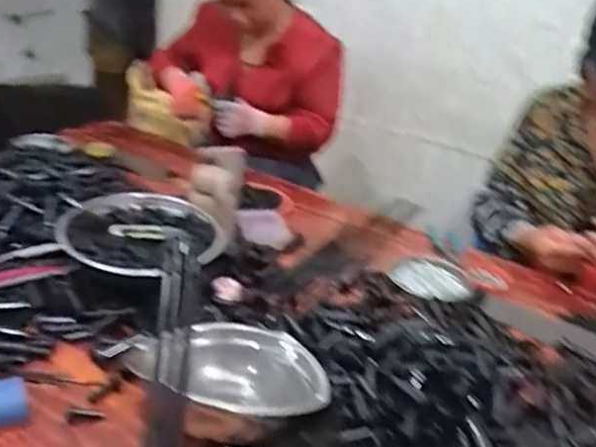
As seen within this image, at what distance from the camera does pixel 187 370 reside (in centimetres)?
72.0

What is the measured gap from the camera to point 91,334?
2.518 feet

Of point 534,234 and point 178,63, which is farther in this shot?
point 178,63

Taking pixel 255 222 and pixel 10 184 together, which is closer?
pixel 10 184

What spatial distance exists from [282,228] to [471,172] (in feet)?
3.360

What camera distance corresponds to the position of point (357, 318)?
0.839m

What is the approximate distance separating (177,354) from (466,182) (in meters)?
1.457

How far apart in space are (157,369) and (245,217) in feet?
1.483

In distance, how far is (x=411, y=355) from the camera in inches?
28.64

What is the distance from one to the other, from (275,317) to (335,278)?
7.45 inches

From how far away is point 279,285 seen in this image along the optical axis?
95.3cm

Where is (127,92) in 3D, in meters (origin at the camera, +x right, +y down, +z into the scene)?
(-0.723, -0.554, 2.553)

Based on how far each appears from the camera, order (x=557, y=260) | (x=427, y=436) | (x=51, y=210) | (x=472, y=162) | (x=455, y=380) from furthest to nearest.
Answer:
1. (x=472, y=162)
2. (x=557, y=260)
3. (x=51, y=210)
4. (x=455, y=380)
5. (x=427, y=436)

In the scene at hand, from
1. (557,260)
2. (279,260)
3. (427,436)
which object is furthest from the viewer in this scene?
(557,260)

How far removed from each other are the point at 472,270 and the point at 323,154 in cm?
129.8

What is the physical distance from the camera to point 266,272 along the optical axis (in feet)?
3.202

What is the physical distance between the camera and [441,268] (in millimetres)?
1033

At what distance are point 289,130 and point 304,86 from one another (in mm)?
136

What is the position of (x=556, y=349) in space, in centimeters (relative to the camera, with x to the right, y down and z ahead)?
(36.4, 17.7, 84.9)

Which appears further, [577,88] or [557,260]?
[577,88]

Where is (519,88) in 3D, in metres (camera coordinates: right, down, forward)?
(0.759, -0.462, 2.071)

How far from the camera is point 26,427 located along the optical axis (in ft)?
2.037

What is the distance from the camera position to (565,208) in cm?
129.2
